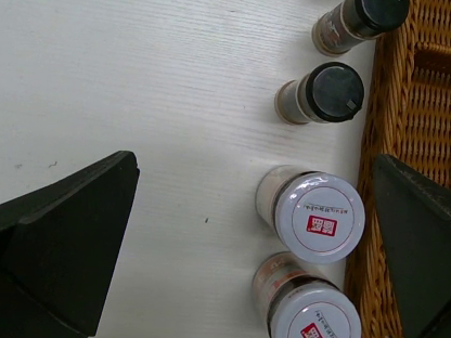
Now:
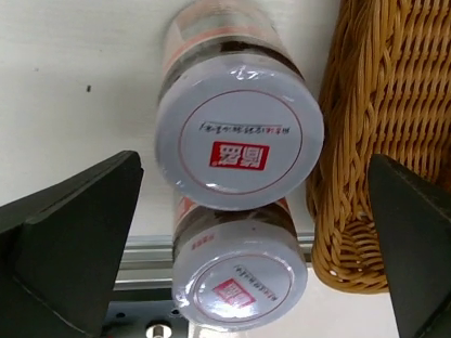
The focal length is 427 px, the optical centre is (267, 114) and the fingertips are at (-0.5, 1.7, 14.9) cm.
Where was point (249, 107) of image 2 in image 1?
[326, 196]
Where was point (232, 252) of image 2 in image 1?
[315, 299]
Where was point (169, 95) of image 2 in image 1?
[283, 197]
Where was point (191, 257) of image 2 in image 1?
[289, 303]
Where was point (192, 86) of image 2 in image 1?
[296, 189]
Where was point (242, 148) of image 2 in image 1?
[323, 221]
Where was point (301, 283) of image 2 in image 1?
[357, 334]
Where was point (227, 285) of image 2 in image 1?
[310, 329]
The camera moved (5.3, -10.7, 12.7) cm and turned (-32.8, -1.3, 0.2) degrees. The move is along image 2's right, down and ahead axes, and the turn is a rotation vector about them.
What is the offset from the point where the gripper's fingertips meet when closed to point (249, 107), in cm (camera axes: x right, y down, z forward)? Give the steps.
In image 1: (326, 196)
Lens distortion: small
Corrected for the turn = (326, 196) rotated by (32.8, 1.3, -0.2) degrees = (340, -58)
Disparity in y = -58 − 107 = -165 px
Pixels from centre = -58 − 114 = -172 px
Depth = (focal length × move down − pixels from centre × move ahead) ÷ disparity = (427 × (-10.7) − (-172) × 12.7) ÷ (-165) = (-4568.9 − (-2184.4)) ÷ (-165) = -2384.5 ÷ (-165) = 14.5 cm
Right of the camera = (x − centre x) × depth ÷ focal length = (249 − 267) × 14.5 ÷ 427 = -0.6 cm
Down from the camera = (y − centre y) × depth ÷ focal length = (107 − 114) × 14.5 ÷ 427 = -0.2 cm
From the fingertips = (right, down, depth) − fingertips = (-0.6, -0.2, 14.5) − (-0.5, 1.7, 14.9) = (-0.1, -1.9, -0.4) cm
Would closing now pinch that exact spot? maybe
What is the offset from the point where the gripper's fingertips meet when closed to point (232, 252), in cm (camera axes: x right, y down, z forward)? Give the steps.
In image 1: (315, 299)
Lens distortion: small
Corrected for the turn = (315, 299) rotated by (32.8, 1.3, -0.2) degrees = (322, 43)
Disparity in y = 43 − 252 = -209 px
Pixels from centre = 43 − 114 = -71 px
Depth = (focal length × move down − pixels from centre × move ahead) ÷ disparity = (427 × (-10.7) − (-71) × 12.7) ÷ (-209) = (-4568.9 − (-901.7)) ÷ (-209) = -3667.2 ÷ (-209) = 17.5 cm
Right of the camera = (x − centre x) × depth ÷ focal length = (232 − 267) × 17.5 ÷ 427 = -1.4 cm
Down from the camera = (y − centre y) × depth ÷ focal length = (252 − 114) × 17.5 ÷ 427 = 5.7 cm
From the fingertips = (right, down, depth) − fingertips = (-1.4, 5.7, 17.5) − (-0.5, 1.7, 14.9) = (-0.9, 4.0, 2.6) cm
Would closing now pinch that exact spot? no
